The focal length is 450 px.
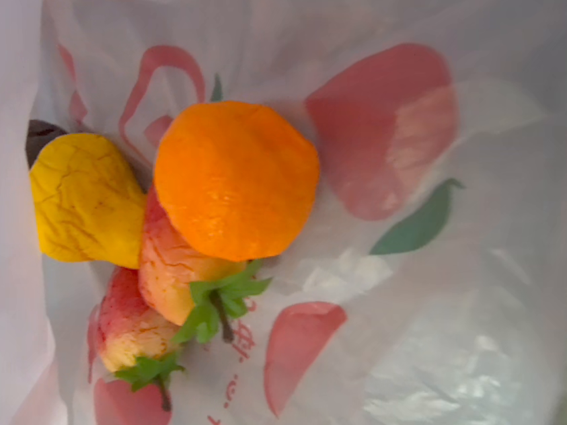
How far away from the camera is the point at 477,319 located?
145 mm

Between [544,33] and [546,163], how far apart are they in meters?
0.03

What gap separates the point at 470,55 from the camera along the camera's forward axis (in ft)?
0.44

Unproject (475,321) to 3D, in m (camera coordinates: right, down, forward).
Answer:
(0.060, 0.032, 0.146)

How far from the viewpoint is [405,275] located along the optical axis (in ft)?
0.52

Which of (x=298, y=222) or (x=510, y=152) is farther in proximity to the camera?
(x=298, y=222)

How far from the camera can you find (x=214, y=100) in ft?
0.67

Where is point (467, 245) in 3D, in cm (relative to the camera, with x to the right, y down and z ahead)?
(5.6, 1.0, 14.4)

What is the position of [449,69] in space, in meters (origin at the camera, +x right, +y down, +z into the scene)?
(0.047, -0.038, 0.139)

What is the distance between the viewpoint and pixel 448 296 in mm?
150

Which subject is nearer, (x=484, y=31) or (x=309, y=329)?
(x=484, y=31)

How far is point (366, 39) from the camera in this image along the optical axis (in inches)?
6.04

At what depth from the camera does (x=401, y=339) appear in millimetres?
164

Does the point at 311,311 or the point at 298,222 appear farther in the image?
the point at 311,311

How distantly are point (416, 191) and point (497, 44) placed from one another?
4.4 cm

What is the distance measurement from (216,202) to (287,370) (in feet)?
0.31

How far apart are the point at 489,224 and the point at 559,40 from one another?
0.05 meters

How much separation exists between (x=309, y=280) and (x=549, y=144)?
0.306 feet

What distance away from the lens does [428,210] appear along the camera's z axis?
0.15 m

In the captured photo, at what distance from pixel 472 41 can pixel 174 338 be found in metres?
0.18

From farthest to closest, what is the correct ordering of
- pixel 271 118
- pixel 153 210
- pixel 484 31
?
pixel 153 210, pixel 271 118, pixel 484 31

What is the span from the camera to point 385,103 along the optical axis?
153mm

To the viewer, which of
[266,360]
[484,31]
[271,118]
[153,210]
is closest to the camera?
[484,31]
